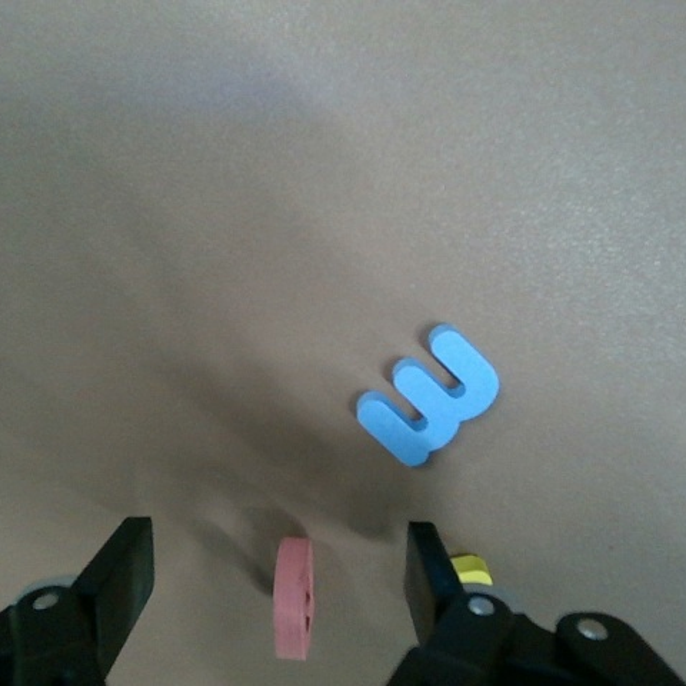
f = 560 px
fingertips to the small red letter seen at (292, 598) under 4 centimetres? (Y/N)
Y

